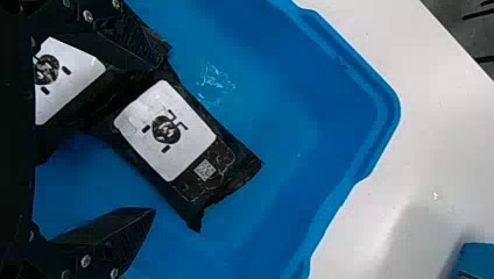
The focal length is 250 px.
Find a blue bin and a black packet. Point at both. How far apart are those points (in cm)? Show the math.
Blue bin: pixel (279, 77), depth ≈ 26.0 cm
Black packet: pixel (225, 165), depth ≈ 22.9 cm
Offset across the image ≈ 10.2 cm
Depth offset = 26.0 − 22.9 = 3.1 cm
Straight-line distance = √(offset across the image² + depth offset²) = √(10.2² + 3.1²) = 10.7 cm
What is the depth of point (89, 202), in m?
0.215
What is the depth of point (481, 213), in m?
0.342
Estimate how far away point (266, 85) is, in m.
0.264
